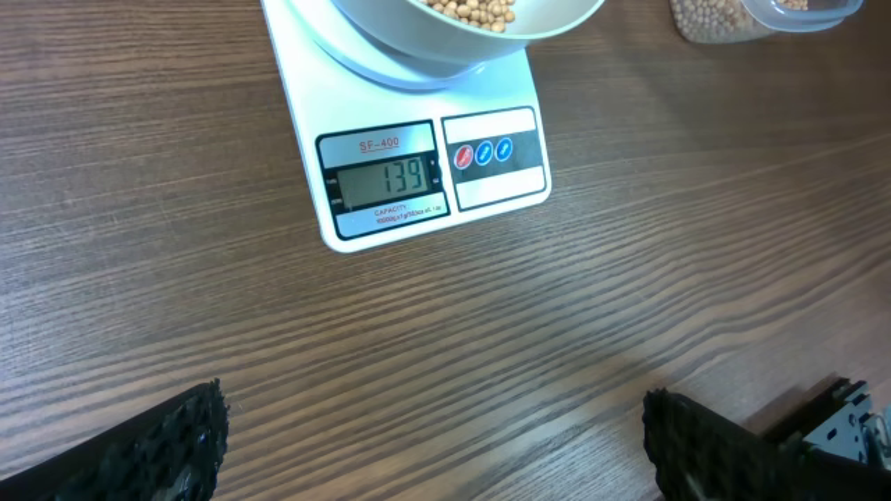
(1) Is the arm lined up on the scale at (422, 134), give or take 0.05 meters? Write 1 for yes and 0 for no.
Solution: 1
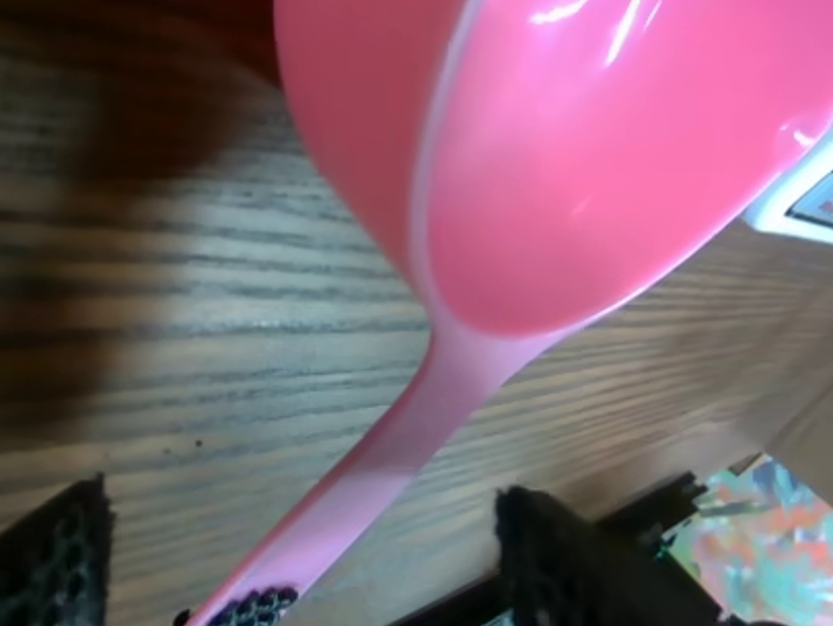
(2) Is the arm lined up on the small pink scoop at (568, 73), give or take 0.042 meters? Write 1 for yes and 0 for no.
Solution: 0
